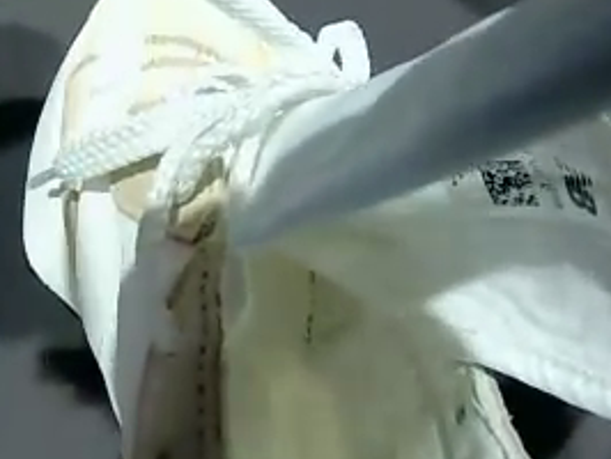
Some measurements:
(1) What's the depth of the point at (31, 26) in this frame in metres? A rough figure will do.
Solution: 0.23 meters
(2) Checking: how far is the point at (538, 450) from my camera right now in metres? A rough figure will do.
Solution: 0.24 meters
(3) Quick one: the point at (439, 26) or the point at (88, 395), which is farther out from the camera?
Solution: the point at (439, 26)
(4) The point at (31, 26) and the point at (538, 450): distance in metres? A rough figure will do.
Solution: 0.38 meters
(5) Next, the distance between the point at (19, 265) and the point at (88, 395). In metres, please. A rough figure will do.
Solution: 0.07 meters
